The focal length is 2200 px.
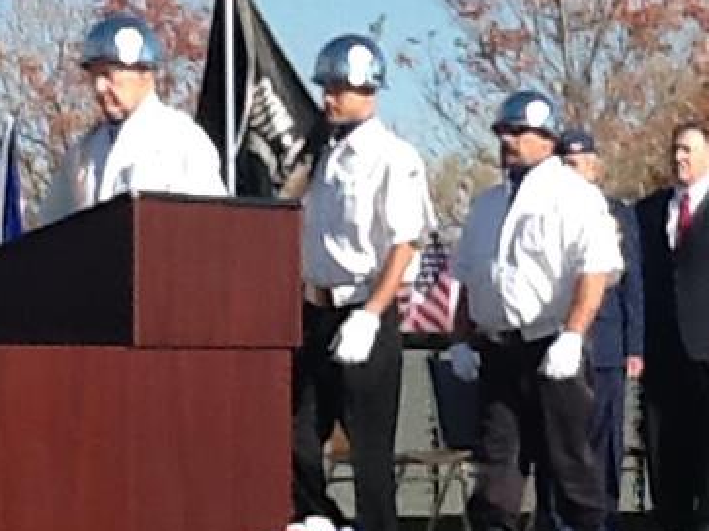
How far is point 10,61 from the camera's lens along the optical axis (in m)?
26.7

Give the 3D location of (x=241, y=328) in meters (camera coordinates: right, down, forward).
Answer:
(-0.23, 0.13, 4.43)

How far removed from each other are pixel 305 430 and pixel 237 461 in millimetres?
2275

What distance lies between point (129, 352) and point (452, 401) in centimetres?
519

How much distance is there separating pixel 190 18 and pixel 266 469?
2390cm

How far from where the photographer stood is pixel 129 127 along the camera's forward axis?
5654mm

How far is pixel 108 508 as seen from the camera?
13.8 ft

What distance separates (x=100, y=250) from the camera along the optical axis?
14.3 ft

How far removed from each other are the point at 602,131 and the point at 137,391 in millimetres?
23744

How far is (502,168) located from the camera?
7.03 metres

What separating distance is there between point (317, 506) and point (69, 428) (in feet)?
8.82

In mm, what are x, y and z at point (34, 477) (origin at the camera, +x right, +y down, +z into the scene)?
(-592, 391, 4050)

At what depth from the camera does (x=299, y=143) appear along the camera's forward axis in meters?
11.7

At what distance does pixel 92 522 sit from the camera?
13.7 feet

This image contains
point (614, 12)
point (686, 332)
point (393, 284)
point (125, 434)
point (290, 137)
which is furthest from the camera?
point (614, 12)

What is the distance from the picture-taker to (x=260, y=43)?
39.6 ft

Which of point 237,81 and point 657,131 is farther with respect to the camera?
point 657,131

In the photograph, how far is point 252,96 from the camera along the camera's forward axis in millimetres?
11860

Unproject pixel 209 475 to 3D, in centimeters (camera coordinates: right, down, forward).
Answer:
(-29, 42, 440)

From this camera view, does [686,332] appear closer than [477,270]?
No

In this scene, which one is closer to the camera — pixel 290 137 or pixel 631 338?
pixel 631 338

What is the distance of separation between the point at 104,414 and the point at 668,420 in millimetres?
5196

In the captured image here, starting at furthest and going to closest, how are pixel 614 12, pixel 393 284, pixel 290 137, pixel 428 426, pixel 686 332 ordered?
pixel 614 12 > pixel 428 426 > pixel 290 137 > pixel 686 332 > pixel 393 284
